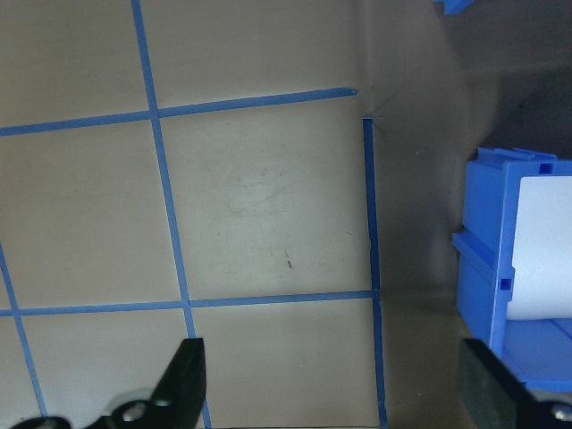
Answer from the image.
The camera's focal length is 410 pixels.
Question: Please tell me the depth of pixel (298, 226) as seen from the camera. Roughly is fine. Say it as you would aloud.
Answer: Nineteen inches

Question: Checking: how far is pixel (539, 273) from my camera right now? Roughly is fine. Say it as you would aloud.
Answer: Eighteen inches

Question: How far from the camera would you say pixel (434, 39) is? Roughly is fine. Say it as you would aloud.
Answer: Seventeen inches

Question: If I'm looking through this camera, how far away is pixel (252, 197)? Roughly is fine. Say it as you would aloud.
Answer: Nineteen inches

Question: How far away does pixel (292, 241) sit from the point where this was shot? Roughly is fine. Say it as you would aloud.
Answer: Nineteen inches

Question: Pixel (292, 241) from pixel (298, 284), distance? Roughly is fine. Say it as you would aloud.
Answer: Two inches

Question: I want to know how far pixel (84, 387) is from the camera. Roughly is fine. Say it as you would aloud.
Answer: Twenty-three inches

